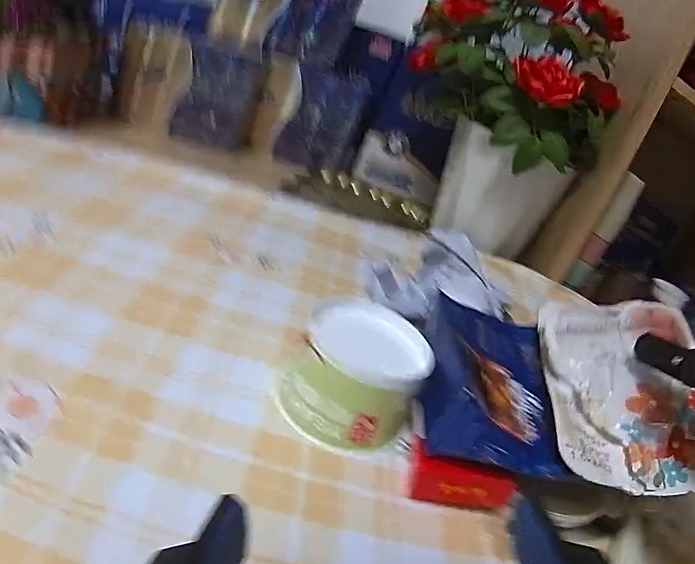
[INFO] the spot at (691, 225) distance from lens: 88.2 centimeters
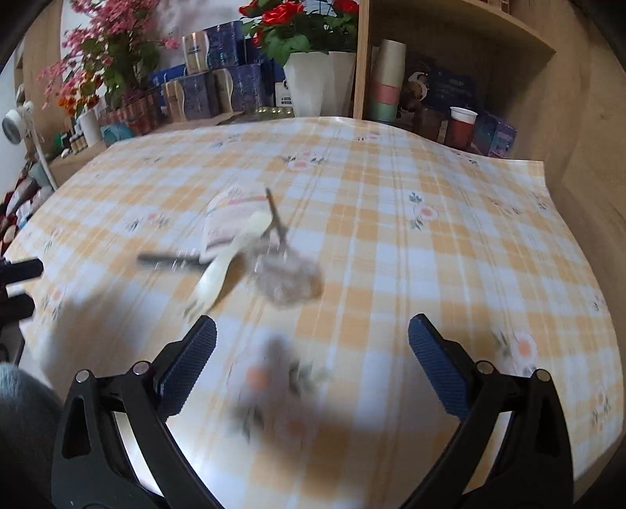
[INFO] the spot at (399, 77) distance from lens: 38.0 centimeters
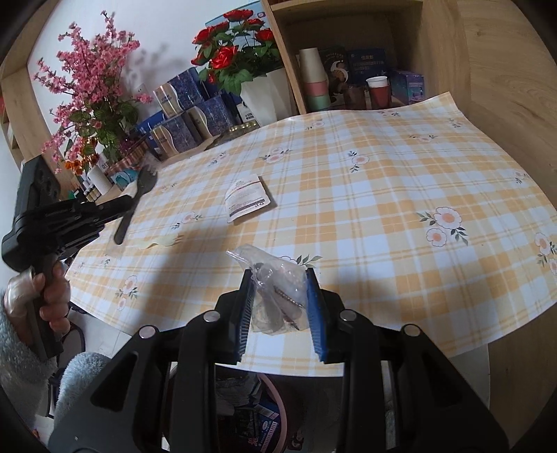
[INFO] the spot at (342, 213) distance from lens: 26.2 centimeters
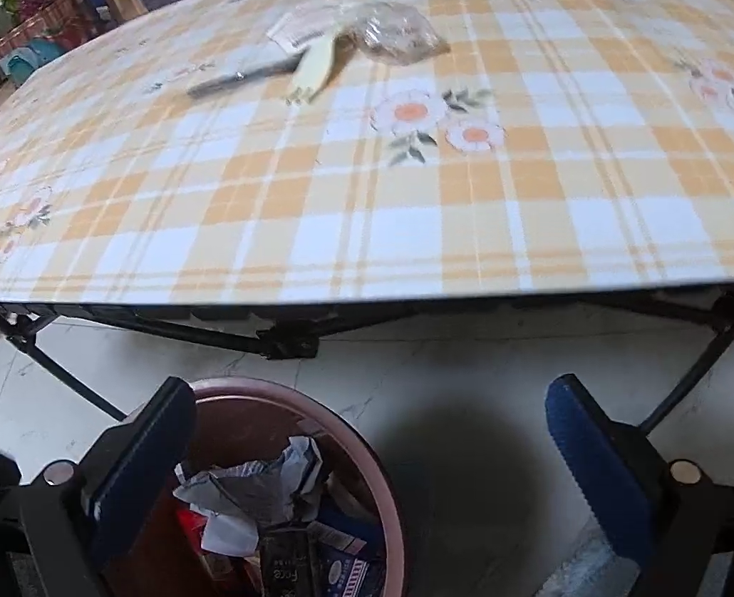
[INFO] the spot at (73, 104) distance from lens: 35.5 centimeters
